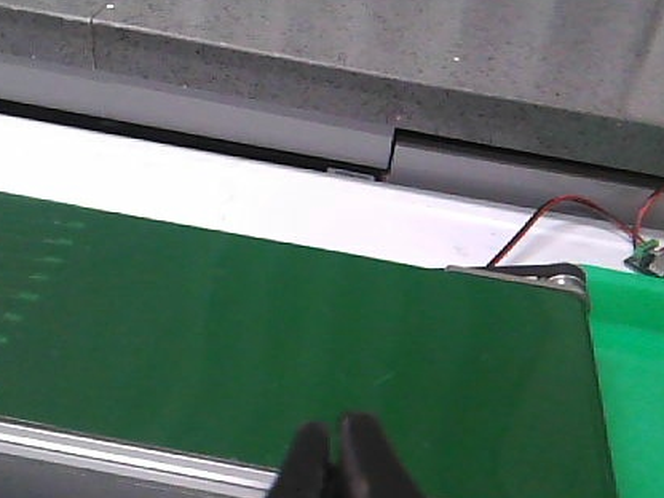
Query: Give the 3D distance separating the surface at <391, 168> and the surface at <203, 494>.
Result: It's about 13.5 inches.
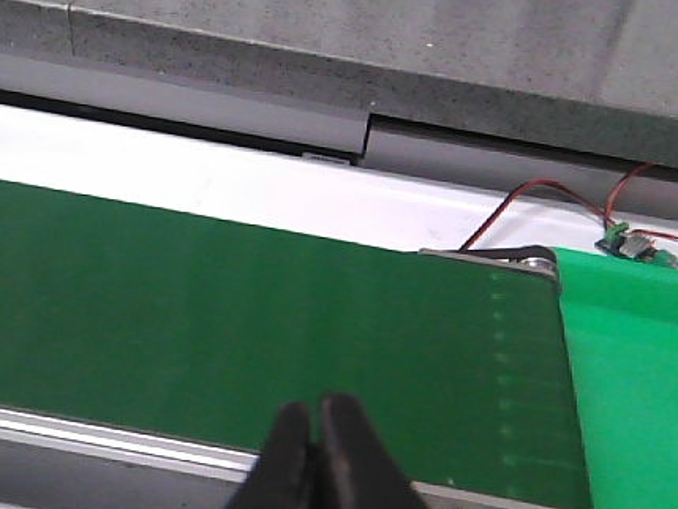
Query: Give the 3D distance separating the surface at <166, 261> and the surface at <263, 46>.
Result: It's about 8.5 inches.
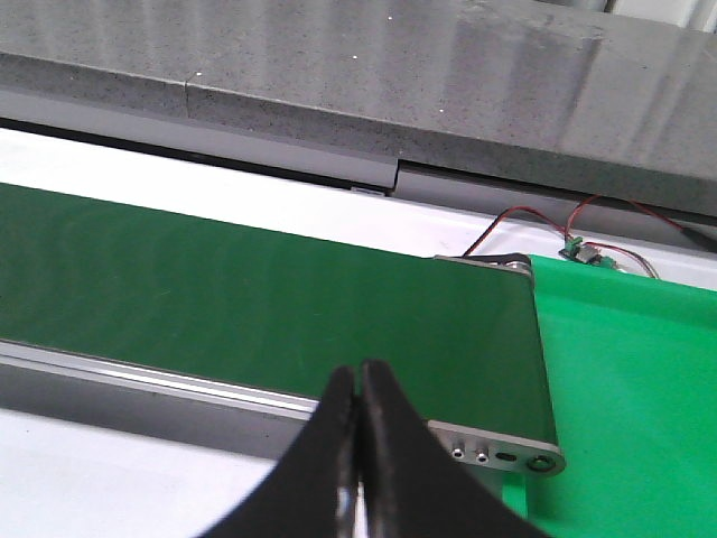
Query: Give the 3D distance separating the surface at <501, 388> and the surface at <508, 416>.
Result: It's about 0.8 inches.
